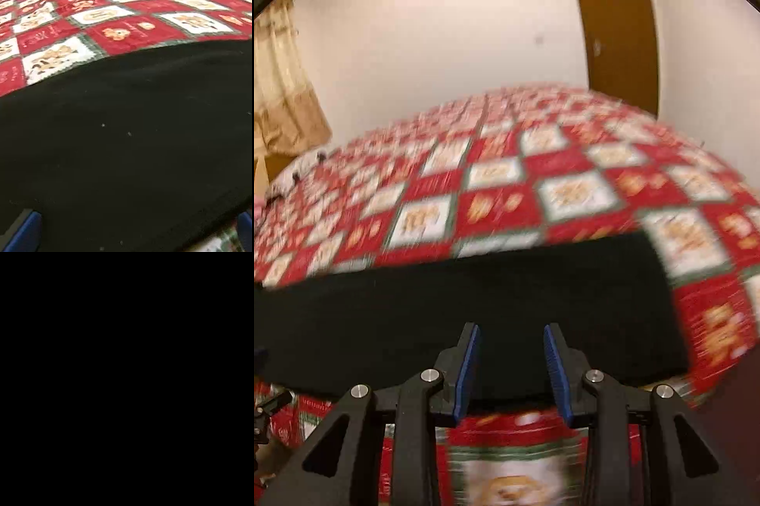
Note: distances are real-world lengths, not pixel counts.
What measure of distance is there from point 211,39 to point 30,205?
0.247 meters

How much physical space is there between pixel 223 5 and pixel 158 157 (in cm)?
40.7

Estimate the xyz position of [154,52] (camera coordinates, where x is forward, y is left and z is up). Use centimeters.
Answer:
(21.0, -2.6, 6.9)

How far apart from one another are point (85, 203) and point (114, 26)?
24.1 cm

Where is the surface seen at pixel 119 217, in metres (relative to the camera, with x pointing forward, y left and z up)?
(0.110, 0.003, -0.045)

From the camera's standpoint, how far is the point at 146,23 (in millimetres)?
284

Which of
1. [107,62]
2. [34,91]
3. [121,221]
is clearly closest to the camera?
[121,221]

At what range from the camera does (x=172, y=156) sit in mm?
134

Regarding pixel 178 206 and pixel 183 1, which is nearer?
pixel 178 206

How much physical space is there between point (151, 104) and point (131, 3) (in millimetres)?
290

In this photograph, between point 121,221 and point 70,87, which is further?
point 70,87

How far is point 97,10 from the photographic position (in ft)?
1.170

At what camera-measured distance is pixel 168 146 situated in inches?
5.46

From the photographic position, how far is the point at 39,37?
30.2cm

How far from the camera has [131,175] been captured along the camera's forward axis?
0.407ft

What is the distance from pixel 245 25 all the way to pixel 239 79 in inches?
7.19

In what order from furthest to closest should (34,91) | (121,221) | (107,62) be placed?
(107,62) → (34,91) → (121,221)

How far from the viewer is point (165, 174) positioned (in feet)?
0.410

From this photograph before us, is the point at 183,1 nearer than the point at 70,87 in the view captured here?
No

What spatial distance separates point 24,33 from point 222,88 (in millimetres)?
309

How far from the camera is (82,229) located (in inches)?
4.16

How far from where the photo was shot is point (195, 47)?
21.7 cm

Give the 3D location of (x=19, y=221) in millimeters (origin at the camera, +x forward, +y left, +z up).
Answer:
(93, 50, -43)
